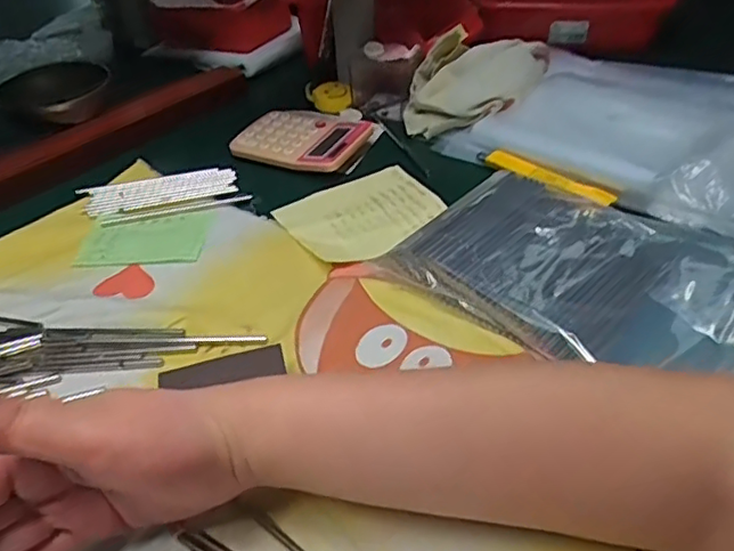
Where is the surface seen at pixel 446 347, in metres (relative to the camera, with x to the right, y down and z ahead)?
(0.048, 0.043, 0.394)

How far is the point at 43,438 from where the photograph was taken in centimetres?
23.2

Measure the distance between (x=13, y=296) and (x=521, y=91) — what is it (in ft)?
1.469

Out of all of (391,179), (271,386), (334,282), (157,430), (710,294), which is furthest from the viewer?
(391,179)

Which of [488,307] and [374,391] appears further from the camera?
[488,307]

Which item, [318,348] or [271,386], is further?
[318,348]

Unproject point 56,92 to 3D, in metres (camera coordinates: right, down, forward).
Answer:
(-0.294, -0.173, 0.618)

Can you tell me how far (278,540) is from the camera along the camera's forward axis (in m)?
0.308

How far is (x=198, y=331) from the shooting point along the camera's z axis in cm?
41.9

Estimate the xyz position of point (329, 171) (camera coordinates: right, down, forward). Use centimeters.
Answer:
(-3.1, -8.7, 54.8)

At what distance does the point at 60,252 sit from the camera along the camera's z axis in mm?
488

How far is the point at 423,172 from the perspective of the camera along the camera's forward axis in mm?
549

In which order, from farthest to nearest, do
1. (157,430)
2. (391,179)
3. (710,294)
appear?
(391,179) > (710,294) > (157,430)

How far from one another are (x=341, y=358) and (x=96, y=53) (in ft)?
1.861

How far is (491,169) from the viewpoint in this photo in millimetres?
545

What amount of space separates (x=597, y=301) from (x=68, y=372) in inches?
13.11

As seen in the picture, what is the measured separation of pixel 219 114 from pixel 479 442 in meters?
0.499

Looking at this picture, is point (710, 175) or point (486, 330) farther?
point (710, 175)

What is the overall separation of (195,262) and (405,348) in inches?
6.89

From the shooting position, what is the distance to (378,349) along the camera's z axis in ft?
1.305

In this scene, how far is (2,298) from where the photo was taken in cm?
45.5

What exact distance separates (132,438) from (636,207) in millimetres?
388

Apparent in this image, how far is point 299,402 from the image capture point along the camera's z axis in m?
0.272
